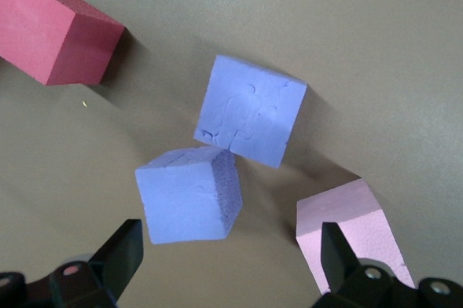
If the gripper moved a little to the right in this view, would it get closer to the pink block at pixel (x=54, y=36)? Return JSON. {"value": "no"}
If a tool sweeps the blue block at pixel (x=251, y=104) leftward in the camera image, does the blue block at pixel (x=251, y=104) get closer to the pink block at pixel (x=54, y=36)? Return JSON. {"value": "yes"}
